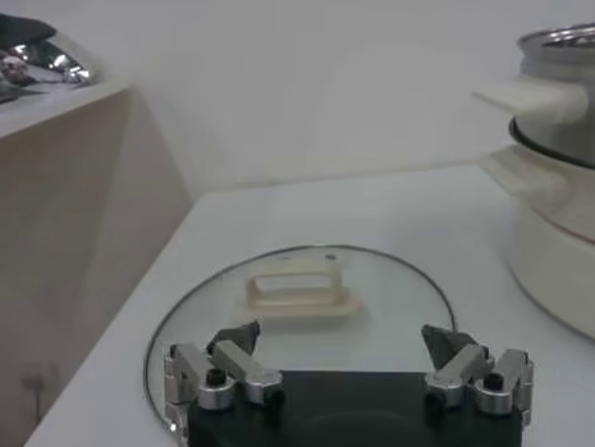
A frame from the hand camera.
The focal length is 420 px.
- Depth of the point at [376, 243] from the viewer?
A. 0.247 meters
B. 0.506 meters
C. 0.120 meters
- B. 0.506 meters
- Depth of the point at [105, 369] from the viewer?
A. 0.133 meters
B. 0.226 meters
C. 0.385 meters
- C. 0.385 meters
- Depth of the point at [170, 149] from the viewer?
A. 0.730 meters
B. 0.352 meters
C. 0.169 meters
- A. 0.730 meters
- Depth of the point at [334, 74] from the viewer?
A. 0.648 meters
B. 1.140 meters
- A. 0.648 meters
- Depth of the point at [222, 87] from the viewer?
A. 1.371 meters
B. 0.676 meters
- B. 0.676 meters
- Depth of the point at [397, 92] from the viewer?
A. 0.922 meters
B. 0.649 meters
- B. 0.649 meters
